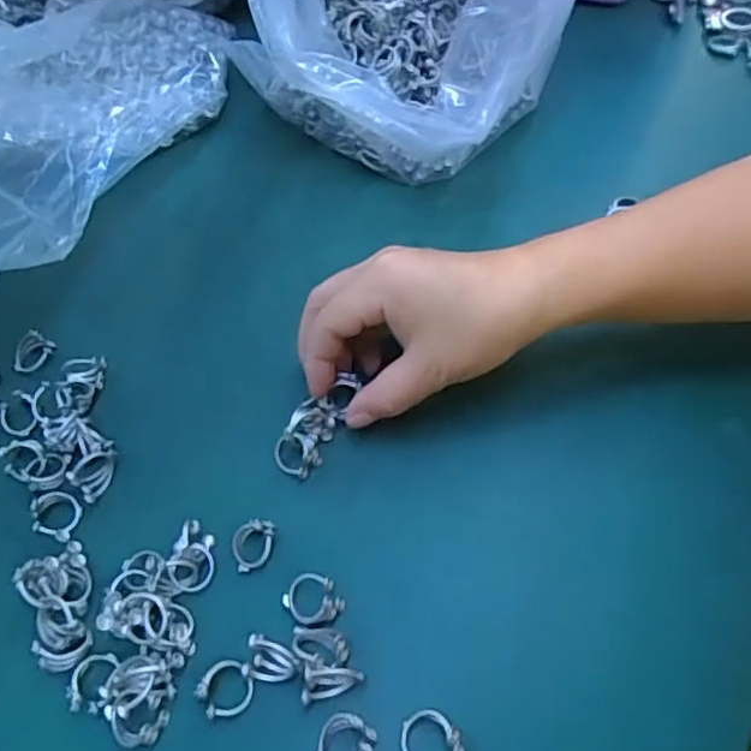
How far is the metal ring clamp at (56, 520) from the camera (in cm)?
35.2
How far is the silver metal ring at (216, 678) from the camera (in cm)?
29.6
